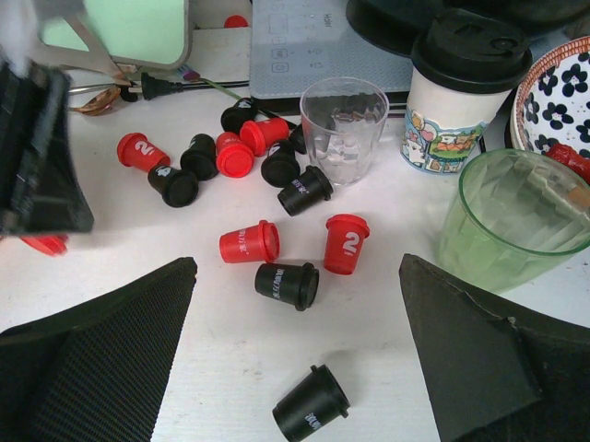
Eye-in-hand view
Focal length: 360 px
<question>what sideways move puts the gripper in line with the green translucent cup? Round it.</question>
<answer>right: 18 cm</answer>
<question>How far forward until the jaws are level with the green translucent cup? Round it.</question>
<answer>10 cm</answer>
